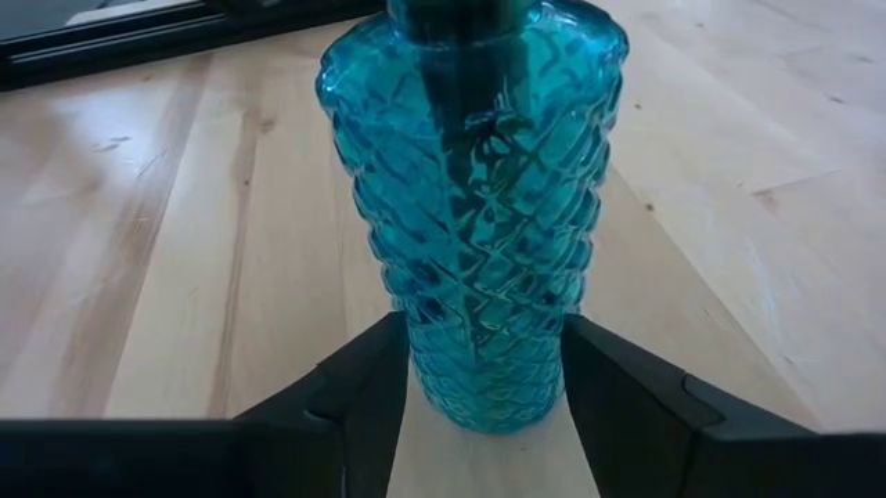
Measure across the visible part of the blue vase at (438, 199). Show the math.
Actual size ≈ 5.3 cm
Edge pixels: (352, 184), (596, 228)
Size in pixels = √((596 − 352)² + (228 − 184)²) = 248 px
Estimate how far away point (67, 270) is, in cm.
21.8
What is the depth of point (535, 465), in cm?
13.4
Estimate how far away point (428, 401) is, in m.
0.152
